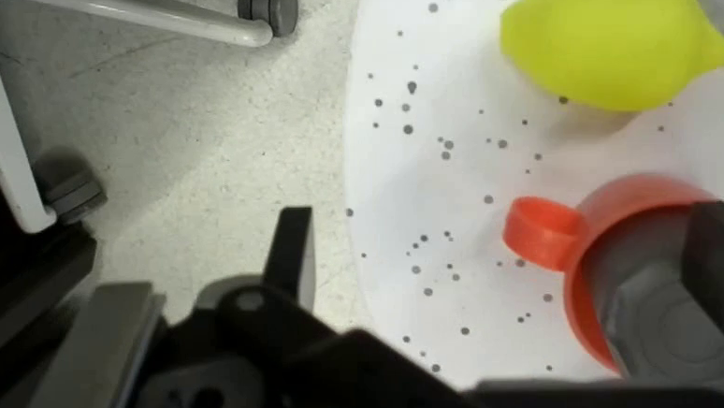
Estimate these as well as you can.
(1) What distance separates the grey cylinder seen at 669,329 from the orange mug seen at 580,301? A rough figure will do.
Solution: 30mm
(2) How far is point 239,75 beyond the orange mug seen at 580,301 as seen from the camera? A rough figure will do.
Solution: 618mm
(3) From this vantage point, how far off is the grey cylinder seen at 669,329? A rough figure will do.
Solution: 170mm
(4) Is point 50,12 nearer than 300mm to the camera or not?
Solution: no
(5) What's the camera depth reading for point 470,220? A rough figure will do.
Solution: 235mm
